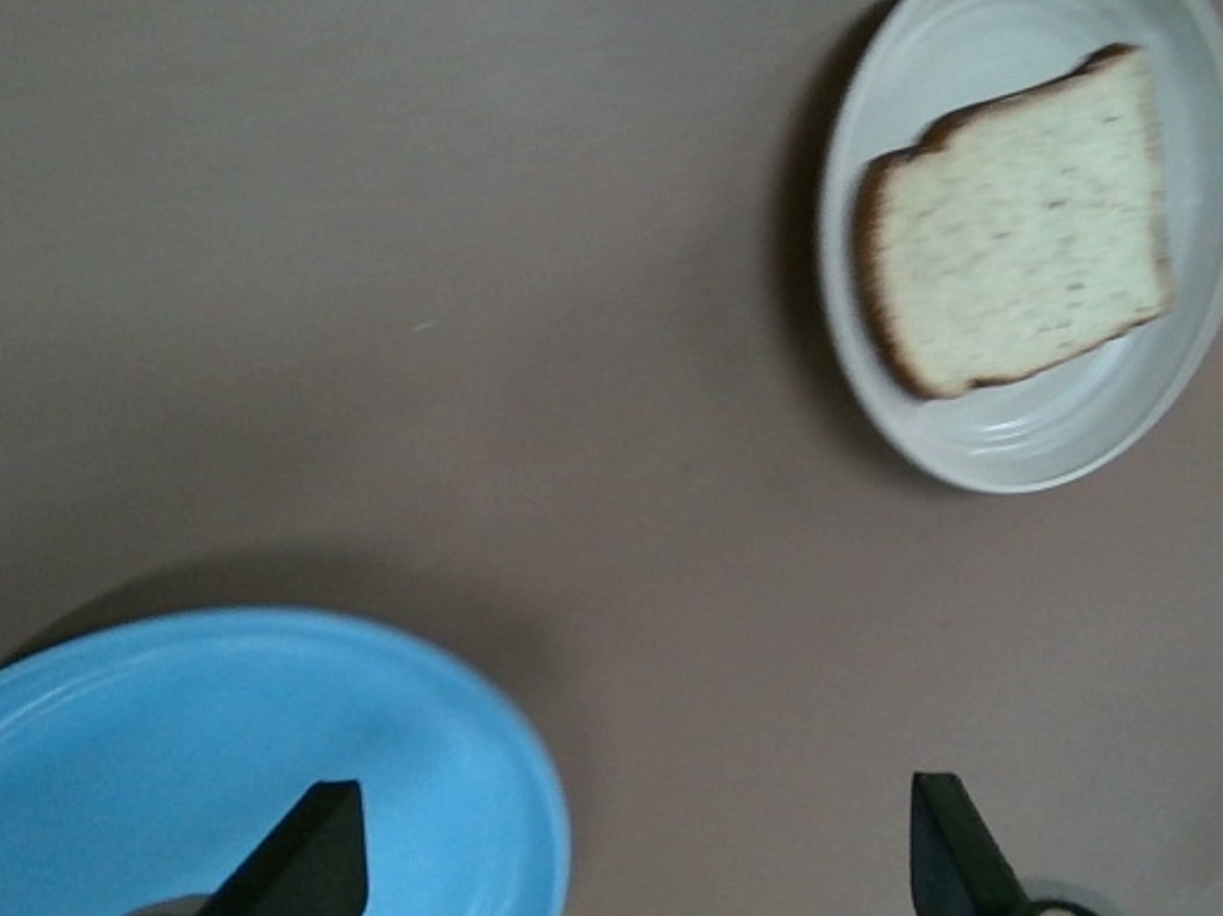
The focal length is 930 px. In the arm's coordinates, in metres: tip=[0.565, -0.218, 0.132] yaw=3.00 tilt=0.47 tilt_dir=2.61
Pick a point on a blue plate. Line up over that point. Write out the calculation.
Blue plate: pixel (110, 769)
Going straight down, the gripper lands at: (472, 538)
Offset right in the picture ≈ -0.106 m
Offset up in the picture ≈ -0.046 m
Picture right, in the arm's axes = (cos(yaw), sin(yaw)) = (cos(3.00), sin(3.00)) = (-0.990, 0.141)
Picture up, in the arm's axes = (-sin(yaw), cos(yaw)) = (-0.141, -0.990)
Move = offset right * picture right + offset up * picture up = -0.106 * (-0.990, 0.141) + (-0.046) * (-0.141, -0.990) = (0.111, 0.031) m
New position = tip + move = (0.565, -0.218) + (0.111, 0.031) = (0.676, -0.187) m
Distance to move = sqrt(0.111^2 + 0.031^2) = 0.115 m
Lined up to begin with (within 0.02 m)? 0.115 >= 0.02, so no
